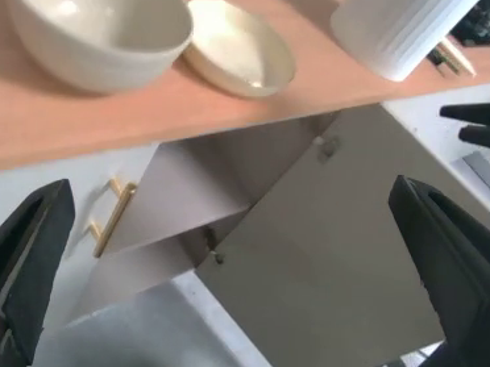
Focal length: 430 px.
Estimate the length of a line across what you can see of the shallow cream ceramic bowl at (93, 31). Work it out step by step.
Actual span ≈ 13.6 cm
Edge pixels: (17, 31), (191, 31)
Apparent span = 191 − 17 = 174 px
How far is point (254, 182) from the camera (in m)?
0.90
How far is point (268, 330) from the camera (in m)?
1.02
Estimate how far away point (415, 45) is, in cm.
58.4
